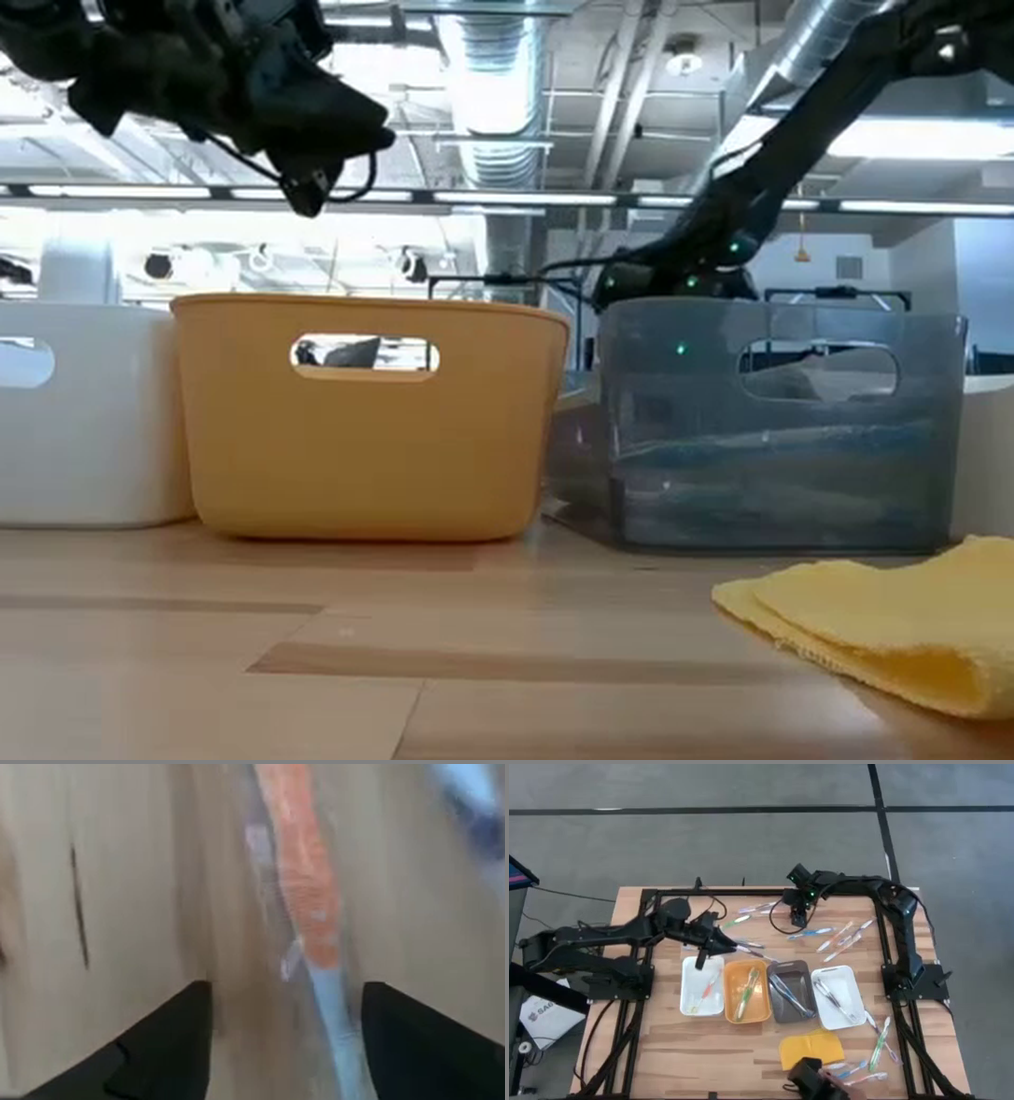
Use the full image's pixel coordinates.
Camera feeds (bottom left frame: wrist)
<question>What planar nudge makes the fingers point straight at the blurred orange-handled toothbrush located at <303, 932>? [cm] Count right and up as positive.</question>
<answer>[0.4, 1.3]</answer>
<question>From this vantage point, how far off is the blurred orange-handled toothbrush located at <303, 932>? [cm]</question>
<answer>11.3</answer>
